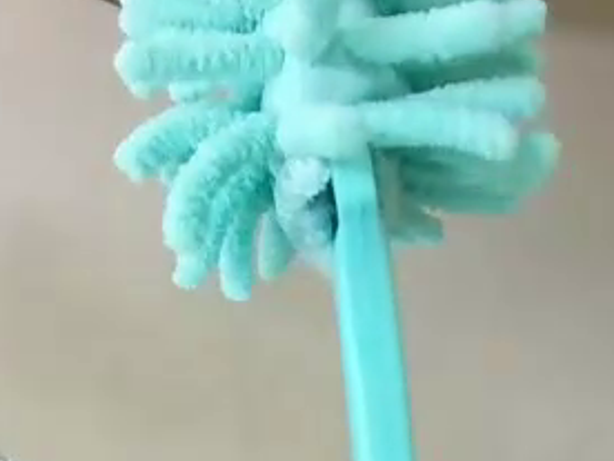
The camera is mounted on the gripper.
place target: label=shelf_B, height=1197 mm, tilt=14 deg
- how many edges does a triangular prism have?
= 9 edges
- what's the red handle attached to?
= handle is turquoise, not red; it's attached to a fluffy duster head
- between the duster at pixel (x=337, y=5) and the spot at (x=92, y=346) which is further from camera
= spot at (x=92, y=346)
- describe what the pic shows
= A turquoise duster with fluffy finger-like strands and a straight handle is seen up close against a blurry beige background.
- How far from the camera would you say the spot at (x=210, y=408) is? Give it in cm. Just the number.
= 51.5
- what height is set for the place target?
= 1197 mm
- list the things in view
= turquoise duster with handle, plain beige surface
